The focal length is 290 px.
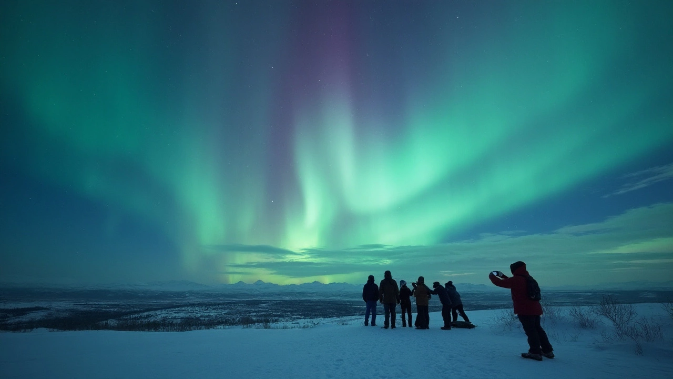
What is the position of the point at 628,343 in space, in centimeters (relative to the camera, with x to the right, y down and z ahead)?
(775, 408, 770)

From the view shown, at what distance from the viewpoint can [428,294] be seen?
528 inches

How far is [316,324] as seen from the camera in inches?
786

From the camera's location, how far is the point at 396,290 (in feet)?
43.7

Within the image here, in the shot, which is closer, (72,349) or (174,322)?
(72,349)

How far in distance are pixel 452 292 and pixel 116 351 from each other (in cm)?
1296

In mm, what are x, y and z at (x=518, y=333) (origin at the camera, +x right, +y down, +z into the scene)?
(7175, 5680, 11461)

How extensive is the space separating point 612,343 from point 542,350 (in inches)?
111

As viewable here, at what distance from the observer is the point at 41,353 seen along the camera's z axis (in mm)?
7984

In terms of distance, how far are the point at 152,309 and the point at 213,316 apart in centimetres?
2606

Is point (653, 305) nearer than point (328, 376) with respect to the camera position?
No

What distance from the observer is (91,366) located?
21.8ft

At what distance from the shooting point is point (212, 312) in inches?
1759

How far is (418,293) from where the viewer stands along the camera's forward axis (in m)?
13.4

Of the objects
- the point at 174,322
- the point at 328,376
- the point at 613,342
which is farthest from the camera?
the point at 174,322

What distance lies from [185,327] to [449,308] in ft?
55.0

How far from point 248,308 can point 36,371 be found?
5663cm

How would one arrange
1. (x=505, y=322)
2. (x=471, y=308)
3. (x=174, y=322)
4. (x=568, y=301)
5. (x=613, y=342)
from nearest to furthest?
(x=613, y=342), (x=505, y=322), (x=174, y=322), (x=471, y=308), (x=568, y=301)

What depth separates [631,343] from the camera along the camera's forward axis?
7605mm

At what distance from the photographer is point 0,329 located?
1977 centimetres

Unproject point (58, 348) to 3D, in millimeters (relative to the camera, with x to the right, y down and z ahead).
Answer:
(-8530, 4873, 8891)

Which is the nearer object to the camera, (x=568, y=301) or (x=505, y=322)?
(x=505, y=322)

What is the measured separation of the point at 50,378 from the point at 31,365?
5.80 ft
